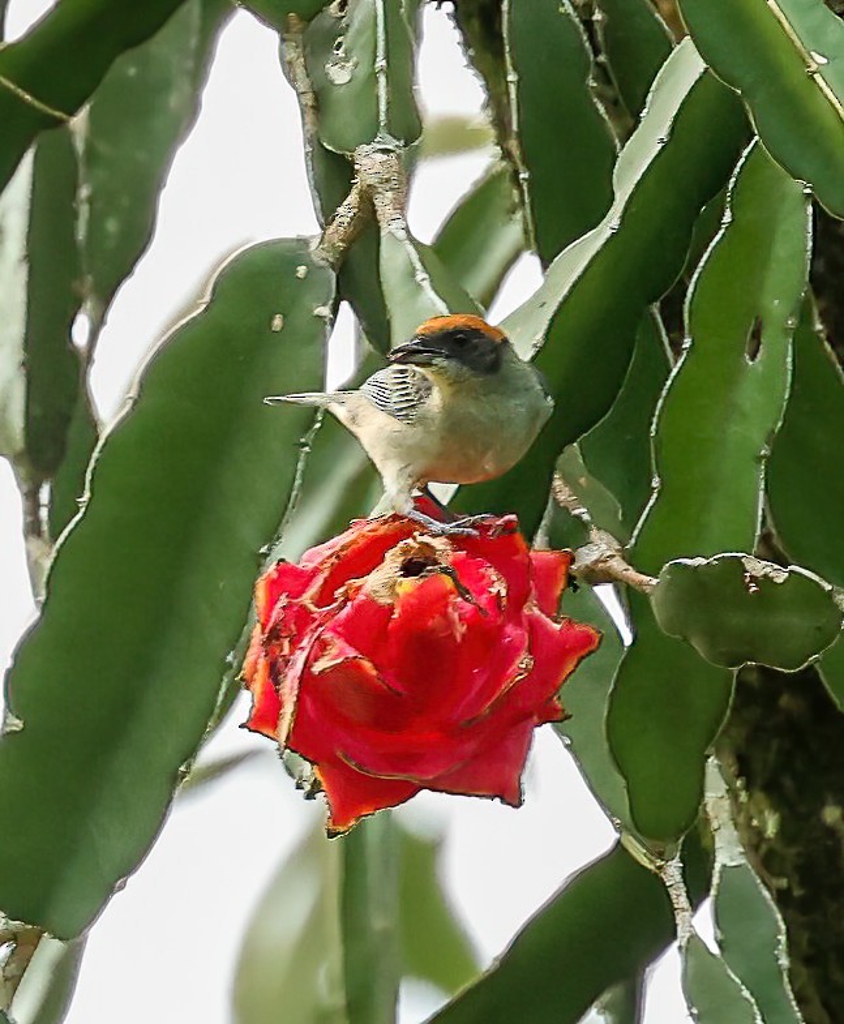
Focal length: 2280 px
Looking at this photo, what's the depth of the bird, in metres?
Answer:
0.784
